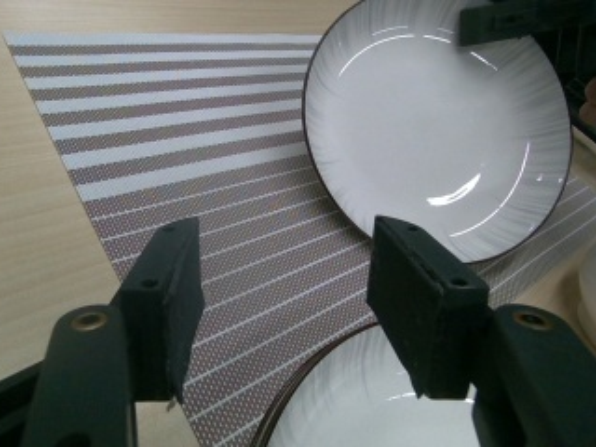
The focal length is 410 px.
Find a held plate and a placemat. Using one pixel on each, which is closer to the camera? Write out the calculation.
Held plate: at (436, 131), depth ≈ 27.6 cm
Placemat: at (161, 140), depth ≈ 24.5 cm
Comparison: 24.5 < 27.6
Answer: placemat
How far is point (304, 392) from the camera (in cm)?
13.6
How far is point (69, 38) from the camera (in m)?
0.280
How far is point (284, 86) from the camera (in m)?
0.331
